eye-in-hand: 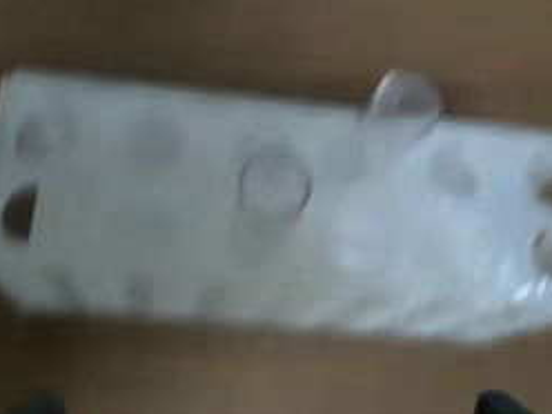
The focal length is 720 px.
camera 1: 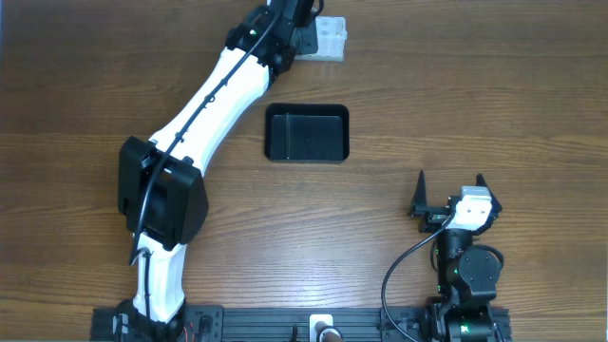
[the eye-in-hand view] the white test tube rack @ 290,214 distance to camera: 20.7 centimetres
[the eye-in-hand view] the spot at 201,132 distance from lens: 20.6 centimetres
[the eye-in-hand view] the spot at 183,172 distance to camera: 20.4 centimetres
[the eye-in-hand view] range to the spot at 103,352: 27.2 centimetres
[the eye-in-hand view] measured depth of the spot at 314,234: 20.8 centimetres
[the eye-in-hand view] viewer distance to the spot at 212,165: 20.5 centimetres
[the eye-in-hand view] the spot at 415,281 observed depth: 21.3 centimetres
